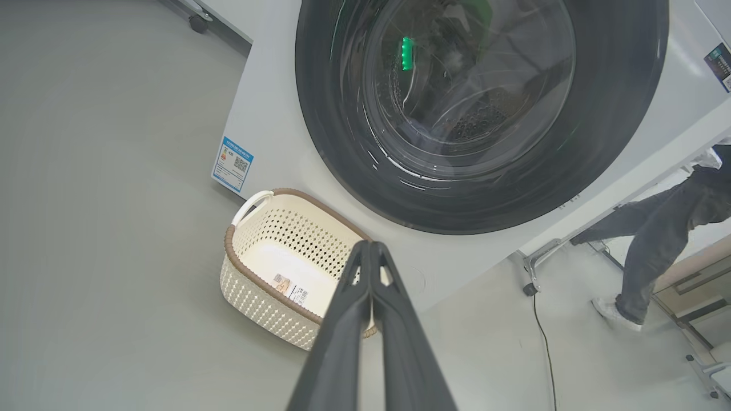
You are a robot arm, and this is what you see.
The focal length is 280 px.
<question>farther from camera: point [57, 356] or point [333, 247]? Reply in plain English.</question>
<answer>The more distant is point [333, 247].</answer>
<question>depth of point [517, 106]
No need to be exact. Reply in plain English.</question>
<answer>401 mm, roughly.</answer>
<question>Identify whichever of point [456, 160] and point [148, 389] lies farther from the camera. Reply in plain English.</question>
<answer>Point [456, 160] is more distant.</answer>
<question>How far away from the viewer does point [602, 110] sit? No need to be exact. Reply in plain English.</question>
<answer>Close to 346 mm.</answer>
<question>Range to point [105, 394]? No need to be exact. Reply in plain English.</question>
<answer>Close to 317 mm.</answer>
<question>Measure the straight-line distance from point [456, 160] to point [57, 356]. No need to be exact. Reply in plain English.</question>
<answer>It's about 605 mm.</answer>
